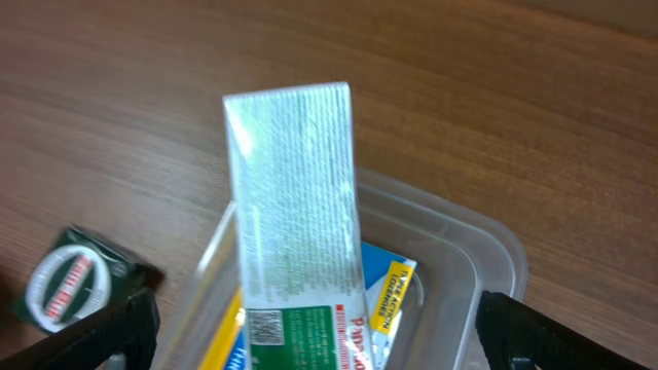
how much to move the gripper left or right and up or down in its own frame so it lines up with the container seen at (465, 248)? 0.100 m right / 0.072 m down
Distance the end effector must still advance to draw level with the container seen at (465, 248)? 0.129 m
